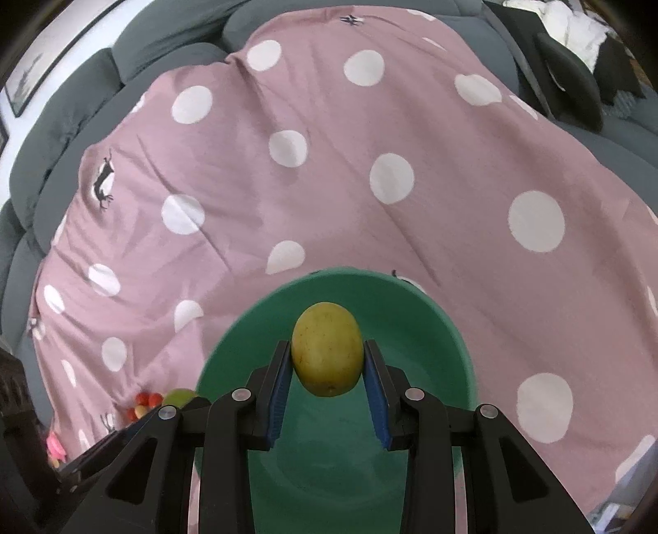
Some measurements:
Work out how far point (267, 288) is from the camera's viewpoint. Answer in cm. Roughly 34.6 centimeters
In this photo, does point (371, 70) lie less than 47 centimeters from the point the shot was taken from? Yes
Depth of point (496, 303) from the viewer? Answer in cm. Roughly 21.5 centimeters
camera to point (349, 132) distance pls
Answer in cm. Roughly 32.0 centimeters
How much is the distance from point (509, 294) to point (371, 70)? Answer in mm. Roughly 351 millimeters
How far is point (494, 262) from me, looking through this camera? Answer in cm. Roughly 22.9 centimeters
